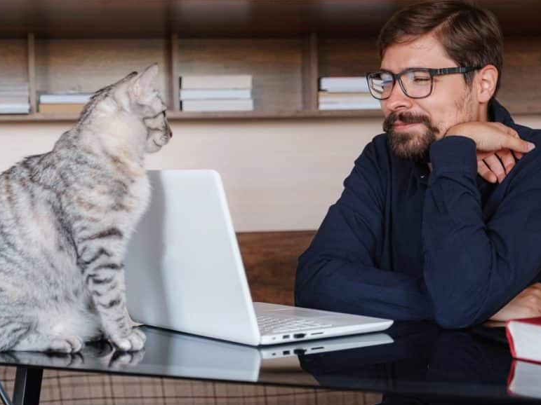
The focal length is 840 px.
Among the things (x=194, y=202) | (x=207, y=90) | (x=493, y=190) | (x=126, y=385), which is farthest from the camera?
(x=207, y=90)

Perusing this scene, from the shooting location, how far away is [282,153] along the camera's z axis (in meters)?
3.12

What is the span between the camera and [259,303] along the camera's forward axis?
1.54 metres

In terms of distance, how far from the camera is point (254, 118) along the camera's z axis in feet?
10.1

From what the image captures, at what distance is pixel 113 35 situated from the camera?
116 inches

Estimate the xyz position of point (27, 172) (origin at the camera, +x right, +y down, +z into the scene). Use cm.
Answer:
(-35, -4, 120)

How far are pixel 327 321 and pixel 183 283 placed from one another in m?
0.22

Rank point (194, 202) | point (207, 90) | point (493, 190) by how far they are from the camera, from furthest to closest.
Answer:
1. point (207, 90)
2. point (493, 190)
3. point (194, 202)

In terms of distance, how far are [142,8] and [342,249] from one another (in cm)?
122

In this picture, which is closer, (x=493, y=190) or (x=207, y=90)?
(x=493, y=190)

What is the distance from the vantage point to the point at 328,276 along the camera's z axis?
1.45m

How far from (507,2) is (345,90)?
64cm

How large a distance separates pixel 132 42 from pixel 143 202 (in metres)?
1.97

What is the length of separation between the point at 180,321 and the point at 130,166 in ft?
0.78

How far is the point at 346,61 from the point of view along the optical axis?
3108mm

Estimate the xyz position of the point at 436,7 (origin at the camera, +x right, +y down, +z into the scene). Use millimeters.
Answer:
(327, -384, 1657)

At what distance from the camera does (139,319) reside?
134 centimetres

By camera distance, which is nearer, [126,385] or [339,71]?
[126,385]

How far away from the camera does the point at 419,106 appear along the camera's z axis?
1.61 metres

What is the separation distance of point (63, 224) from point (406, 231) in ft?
2.51

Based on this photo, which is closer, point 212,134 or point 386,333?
point 386,333

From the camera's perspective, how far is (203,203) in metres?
1.09

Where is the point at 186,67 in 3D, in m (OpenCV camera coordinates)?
(-0.30, -0.49, 3.04)
